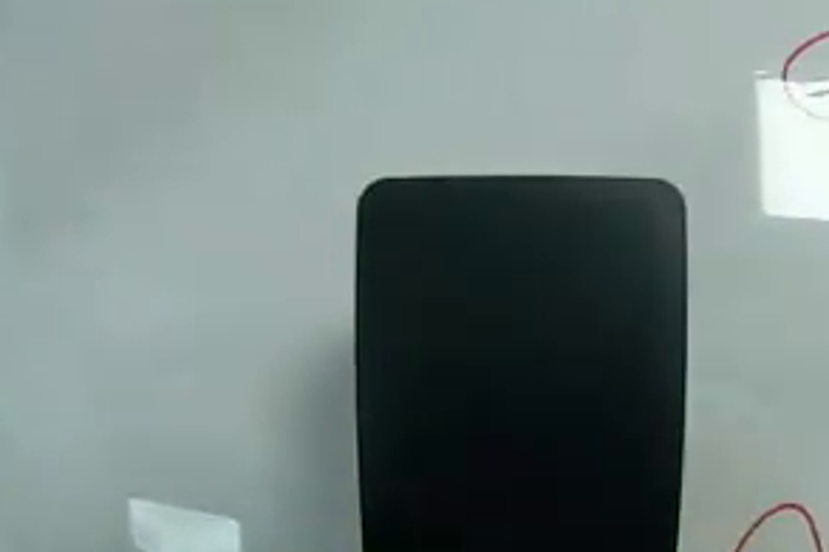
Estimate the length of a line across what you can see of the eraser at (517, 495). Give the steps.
Physical span ≈ 4.8 cm
Edges: (360, 495), (680, 495)
Apparent span = 680 - 360 = 320 px
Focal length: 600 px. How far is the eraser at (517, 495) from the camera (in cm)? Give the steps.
Distance from the camera = focal length * physical span / apparent span = 600 * 4.8 / 320 = 9.0 cm
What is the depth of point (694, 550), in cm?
15.2
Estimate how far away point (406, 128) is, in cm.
16.2
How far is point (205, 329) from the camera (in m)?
0.164
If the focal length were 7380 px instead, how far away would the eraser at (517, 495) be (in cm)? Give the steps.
Distance from the camera = focal length * physical span / apparent span = 7380 * 4.8 / 320 = 110.7 cm
